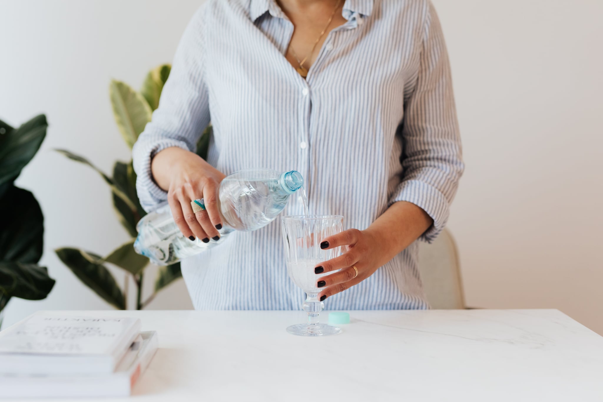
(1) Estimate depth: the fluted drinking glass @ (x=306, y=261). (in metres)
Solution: Roughly 1.036 m.
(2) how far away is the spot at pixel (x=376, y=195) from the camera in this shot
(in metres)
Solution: Roughly 1.258 m.
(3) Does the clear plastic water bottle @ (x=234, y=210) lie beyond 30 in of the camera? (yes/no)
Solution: Yes.
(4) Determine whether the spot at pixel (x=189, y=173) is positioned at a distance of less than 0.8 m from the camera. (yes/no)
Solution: No.
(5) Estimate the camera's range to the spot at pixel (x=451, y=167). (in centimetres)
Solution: Roughly 129.2 cm.
